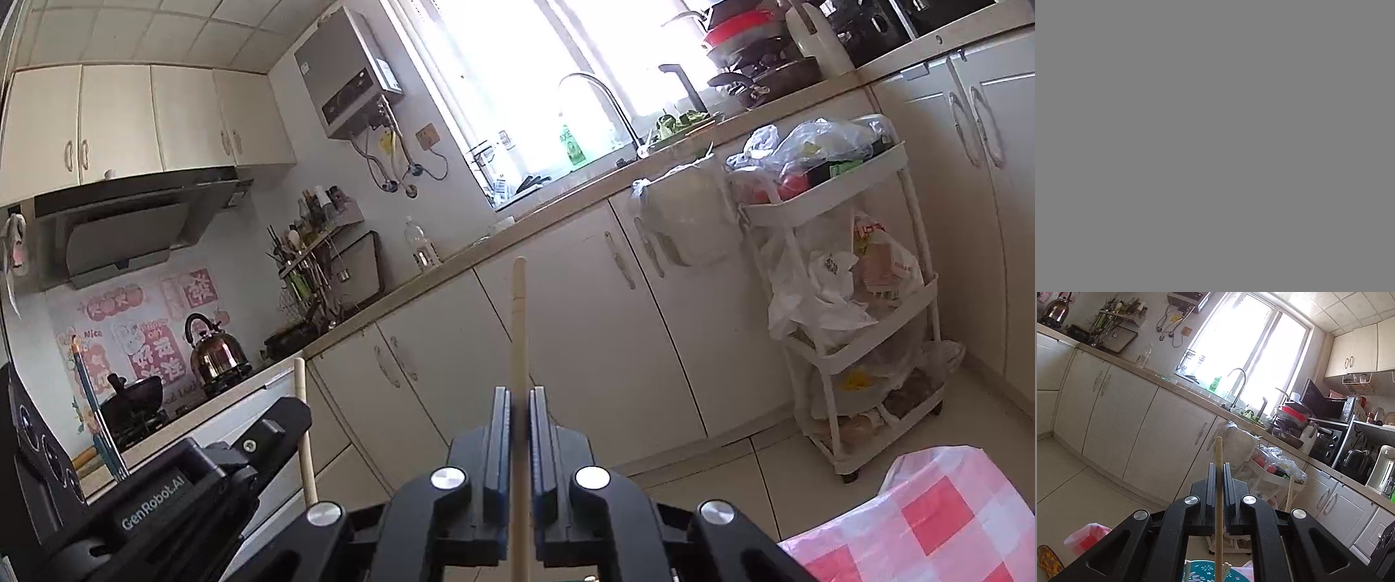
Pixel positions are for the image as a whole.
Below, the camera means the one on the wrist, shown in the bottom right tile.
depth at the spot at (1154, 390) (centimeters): 84
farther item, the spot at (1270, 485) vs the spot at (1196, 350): spot at (1196, 350)
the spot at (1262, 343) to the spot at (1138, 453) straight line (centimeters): 154
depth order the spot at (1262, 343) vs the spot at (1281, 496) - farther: spot at (1262, 343)
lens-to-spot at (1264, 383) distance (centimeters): 153
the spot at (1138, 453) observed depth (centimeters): 91
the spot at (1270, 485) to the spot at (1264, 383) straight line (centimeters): 110
